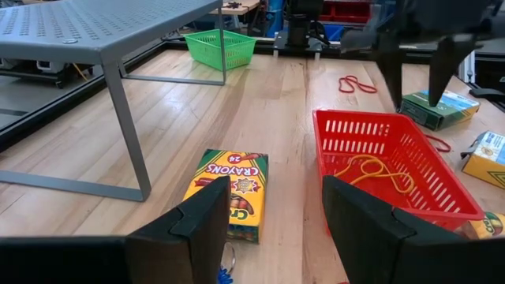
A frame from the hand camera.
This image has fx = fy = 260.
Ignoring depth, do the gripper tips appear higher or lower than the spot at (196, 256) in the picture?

higher

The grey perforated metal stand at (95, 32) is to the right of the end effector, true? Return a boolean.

false

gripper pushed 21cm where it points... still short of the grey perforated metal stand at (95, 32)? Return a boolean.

false

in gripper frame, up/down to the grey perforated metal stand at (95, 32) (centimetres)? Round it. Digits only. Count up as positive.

7

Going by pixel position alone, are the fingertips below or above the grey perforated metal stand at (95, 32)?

below

